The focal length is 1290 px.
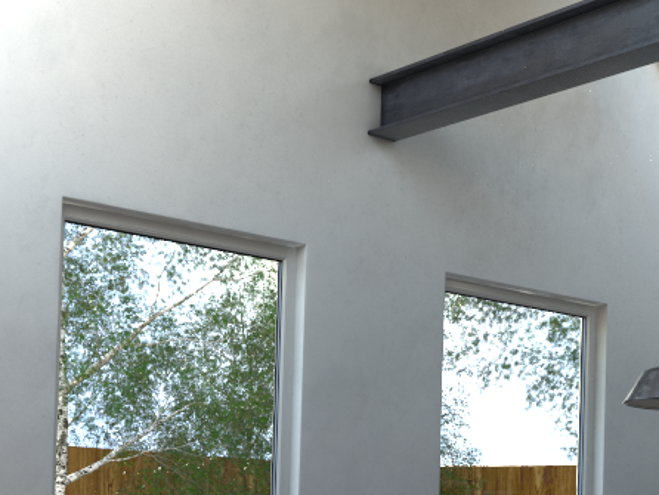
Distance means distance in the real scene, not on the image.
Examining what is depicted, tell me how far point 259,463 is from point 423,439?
2.40 feet

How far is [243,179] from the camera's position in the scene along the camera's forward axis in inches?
180

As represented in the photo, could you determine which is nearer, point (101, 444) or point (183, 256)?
point (101, 444)

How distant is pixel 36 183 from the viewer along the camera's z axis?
13.3 feet

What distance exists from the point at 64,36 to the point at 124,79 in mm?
239

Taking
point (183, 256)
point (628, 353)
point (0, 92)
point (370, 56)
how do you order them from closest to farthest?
point (0, 92)
point (183, 256)
point (370, 56)
point (628, 353)

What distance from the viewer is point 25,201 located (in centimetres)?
401

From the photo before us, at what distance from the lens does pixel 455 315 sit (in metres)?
5.25

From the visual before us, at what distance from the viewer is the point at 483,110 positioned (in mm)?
4658

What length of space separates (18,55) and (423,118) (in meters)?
1.47

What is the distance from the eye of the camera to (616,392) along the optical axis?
18.8ft

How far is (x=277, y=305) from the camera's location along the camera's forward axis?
4.70m

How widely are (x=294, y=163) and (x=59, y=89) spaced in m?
0.94

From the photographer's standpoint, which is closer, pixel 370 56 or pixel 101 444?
pixel 101 444

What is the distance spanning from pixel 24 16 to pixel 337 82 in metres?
1.26

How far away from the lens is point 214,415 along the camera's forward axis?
14.6 ft

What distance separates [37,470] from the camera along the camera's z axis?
3.89 metres

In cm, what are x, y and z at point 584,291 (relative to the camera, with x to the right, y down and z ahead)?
(109, 20, 566)

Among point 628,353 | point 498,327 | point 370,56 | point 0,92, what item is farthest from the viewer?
point 628,353

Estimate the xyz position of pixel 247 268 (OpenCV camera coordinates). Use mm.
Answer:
(-288, 75, 4638)

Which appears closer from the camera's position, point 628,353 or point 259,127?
point 259,127

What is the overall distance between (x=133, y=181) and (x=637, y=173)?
2.63 m

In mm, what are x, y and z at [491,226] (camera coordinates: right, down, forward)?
(650, -73, 5339)
